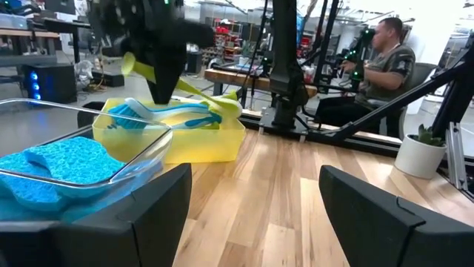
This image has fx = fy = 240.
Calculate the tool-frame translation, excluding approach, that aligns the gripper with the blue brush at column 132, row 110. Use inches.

7.3 inches to the left; 1.5 inches down

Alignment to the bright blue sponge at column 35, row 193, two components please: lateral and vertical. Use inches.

8.5 inches to the left; 3.2 inches down

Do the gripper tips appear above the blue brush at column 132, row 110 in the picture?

no

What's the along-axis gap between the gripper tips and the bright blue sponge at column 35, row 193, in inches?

4.2 inches

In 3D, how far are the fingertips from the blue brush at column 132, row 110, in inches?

13.4 inches

